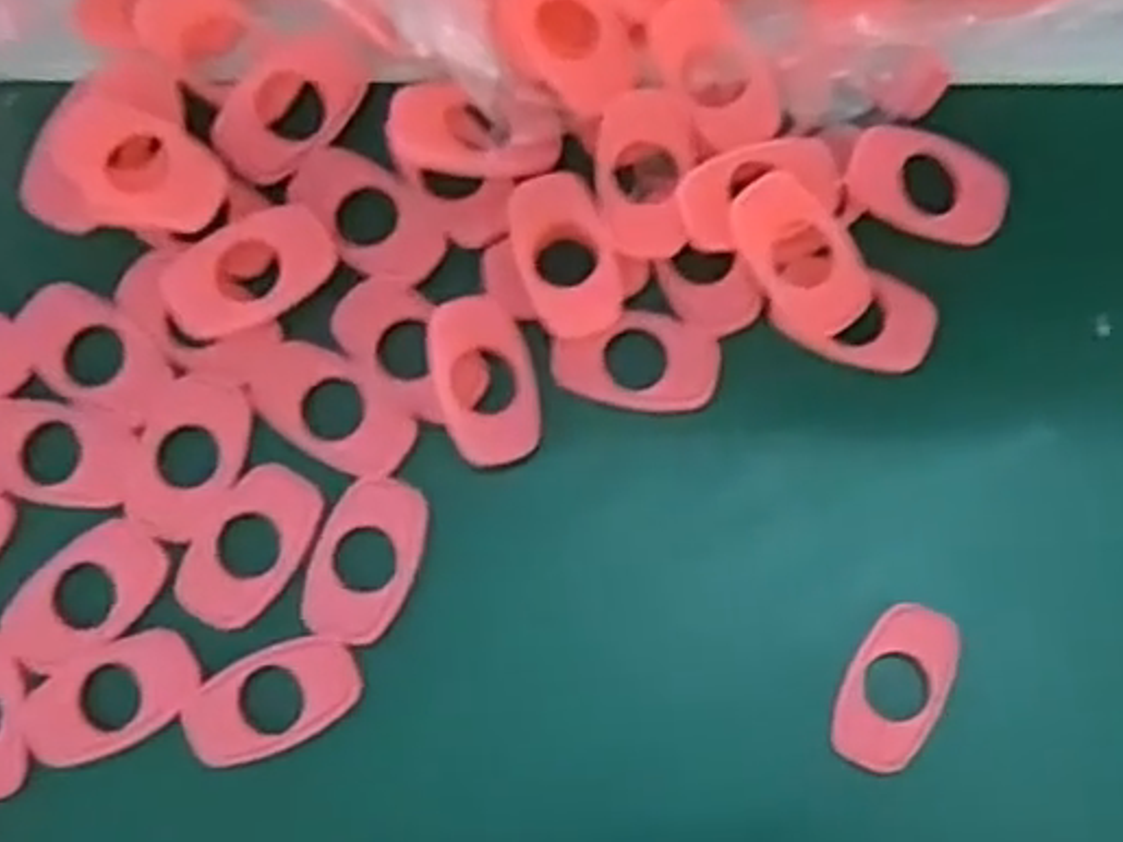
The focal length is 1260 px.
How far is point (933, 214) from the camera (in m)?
0.25
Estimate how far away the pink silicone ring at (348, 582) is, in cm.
24.3
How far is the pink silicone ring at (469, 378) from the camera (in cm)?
24.6
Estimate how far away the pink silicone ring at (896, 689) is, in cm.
24.2
